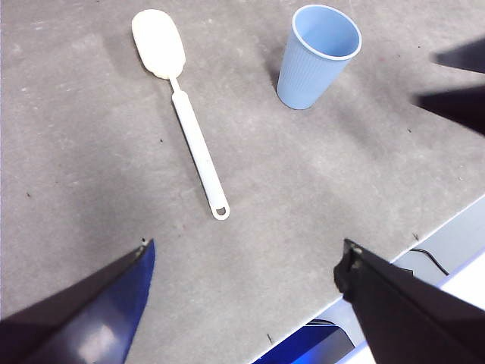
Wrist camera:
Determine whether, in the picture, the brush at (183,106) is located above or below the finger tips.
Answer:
Above
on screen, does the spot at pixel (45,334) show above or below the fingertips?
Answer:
Below
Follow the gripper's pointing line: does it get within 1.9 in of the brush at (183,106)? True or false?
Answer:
False
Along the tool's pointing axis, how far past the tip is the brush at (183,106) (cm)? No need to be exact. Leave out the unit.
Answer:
30
